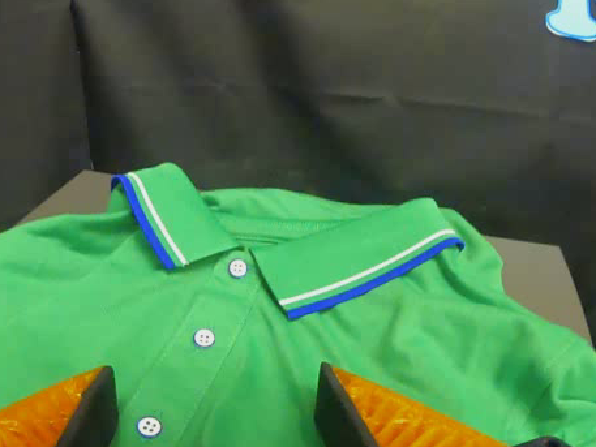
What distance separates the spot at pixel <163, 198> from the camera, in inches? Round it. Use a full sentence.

The distance from the camera to the spot at pixel <163, 198> is 9 in.

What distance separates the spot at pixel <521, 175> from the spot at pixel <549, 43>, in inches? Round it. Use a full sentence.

The distance of the spot at pixel <521, 175> from the spot at pixel <549, 43> is about 12 in.

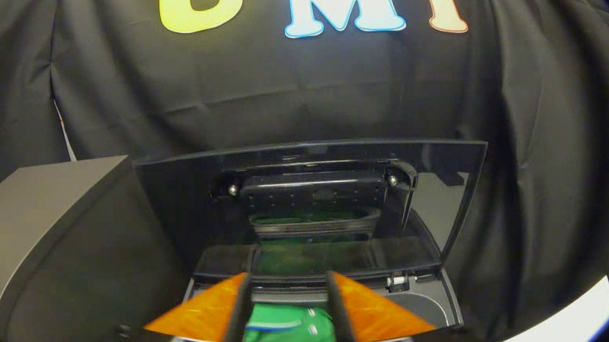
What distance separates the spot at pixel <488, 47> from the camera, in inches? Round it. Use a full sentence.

The distance from the camera to the spot at pixel <488, 47> is 24 in.

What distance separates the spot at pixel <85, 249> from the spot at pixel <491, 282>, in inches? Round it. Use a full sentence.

The distance of the spot at pixel <85, 249> from the spot at pixel <491, 282> is about 48 in.

